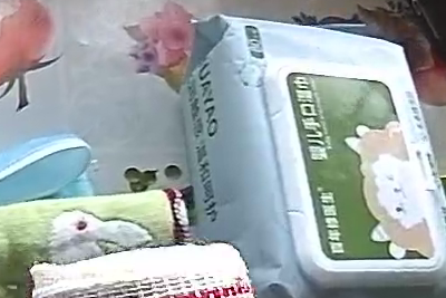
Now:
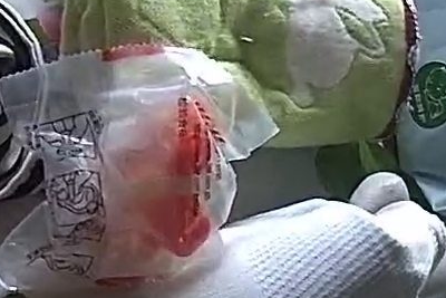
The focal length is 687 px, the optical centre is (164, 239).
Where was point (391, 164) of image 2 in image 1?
out of view
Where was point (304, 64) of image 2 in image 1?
hidden
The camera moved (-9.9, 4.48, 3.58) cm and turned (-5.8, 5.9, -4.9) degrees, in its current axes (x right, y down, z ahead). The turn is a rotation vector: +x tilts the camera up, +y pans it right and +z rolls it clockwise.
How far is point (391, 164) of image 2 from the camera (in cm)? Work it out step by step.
Same point in image 1: out of view, so can't triangulate
Depth ≈ 24.9 cm
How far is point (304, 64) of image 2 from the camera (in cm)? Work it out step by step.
Same point in image 1: hidden, so can't triangulate
Depth ≈ 19.8 cm
